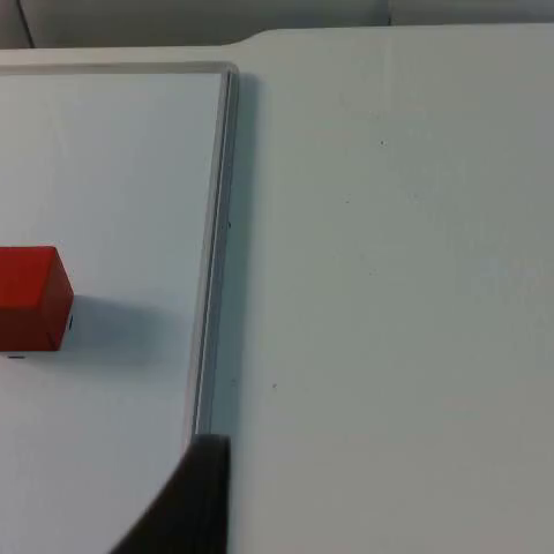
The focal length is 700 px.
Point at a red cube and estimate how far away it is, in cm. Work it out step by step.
Location: (14, 298)
Edges: (16, 246), (16, 351)
Apparent span = 351 − 246 = 105 px
Physical span ≈ 6.8 cm
Depth = focal length × physical span / apparent span = 700 × 6.8 / 105 = 45.3 cm
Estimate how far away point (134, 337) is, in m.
0.469
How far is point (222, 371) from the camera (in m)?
0.457
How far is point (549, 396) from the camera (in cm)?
43.2
